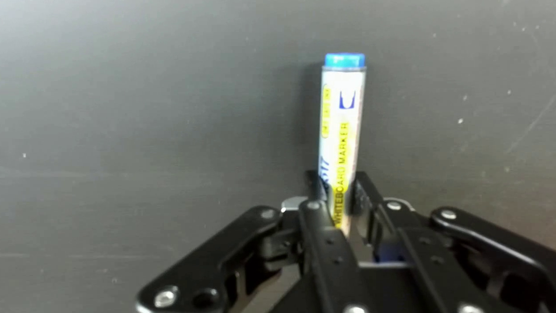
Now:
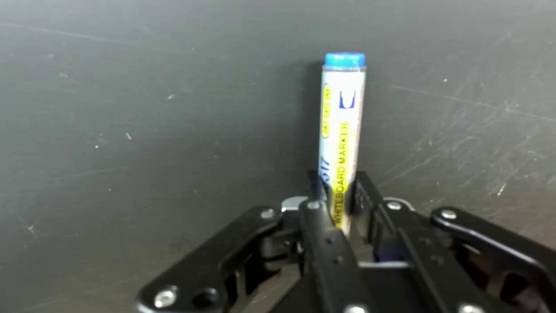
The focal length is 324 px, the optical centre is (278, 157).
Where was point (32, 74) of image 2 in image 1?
[91, 282]
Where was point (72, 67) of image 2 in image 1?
[119, 276]
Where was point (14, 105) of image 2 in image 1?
[80, 301]
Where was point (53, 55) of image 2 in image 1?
[105, 271]
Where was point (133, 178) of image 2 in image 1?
out of view
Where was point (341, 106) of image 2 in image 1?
moved
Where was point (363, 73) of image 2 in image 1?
moved
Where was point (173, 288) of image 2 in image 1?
on the gripper
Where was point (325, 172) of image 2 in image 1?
moved
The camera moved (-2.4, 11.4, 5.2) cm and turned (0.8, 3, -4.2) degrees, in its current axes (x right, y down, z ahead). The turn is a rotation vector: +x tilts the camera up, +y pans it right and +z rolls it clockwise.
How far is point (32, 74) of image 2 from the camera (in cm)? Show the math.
Same point in image 1: (91, 282)
Lens distortion: small
Corrected for the turn = (91, 282) rotated by (-0.8, -3, 4.2) degrees = (57, 276)
Parallax in y = 276 - 74 = 202 px
Pixels from centre = 276 - 157 = 119 px
Depth = (focal length * move down - pixels from centre * move ahead) / parallax = (324 * 11.4 - 119 * 5.2) / 202 = (3693.6 - 618.8) / 202 = 3074.8 / 202 = 15.2 cm
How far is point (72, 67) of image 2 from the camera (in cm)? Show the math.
Same point in image 1: (119, 276)
Lens distortion: small
Corrected for the turn = (119, 276) rotated by (-0.8, -3, 4.2) degrees = (88, 272)
Parallax in y = 272 - 67 = 205 px
Pixels from centre = 272 - 157 = 115 px
Depth = (focal length * move down - pixels from centre * move ahead) / parallax = (324 * 11.4 - 115 * 5.2) / 205 = (3693.6 - 598) / 205 = 3095.6 / 205 = 15.1 cm
